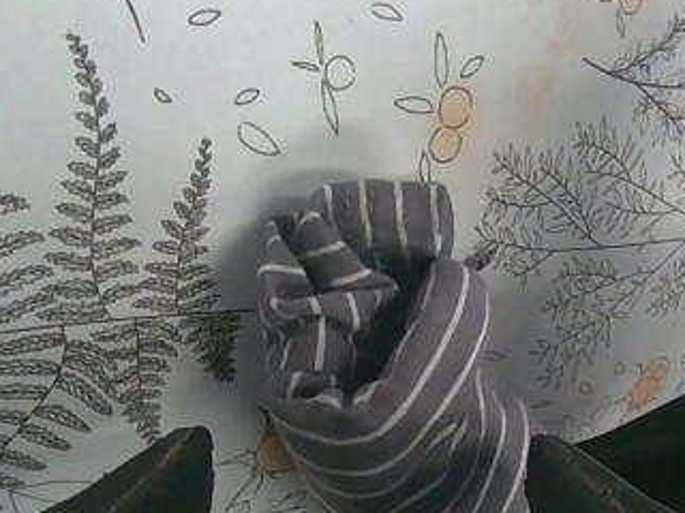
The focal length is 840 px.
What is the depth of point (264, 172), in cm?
15.7
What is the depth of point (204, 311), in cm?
16.1
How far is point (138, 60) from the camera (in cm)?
13.5
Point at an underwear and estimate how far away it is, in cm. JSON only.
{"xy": [392, 411], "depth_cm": 14.5}
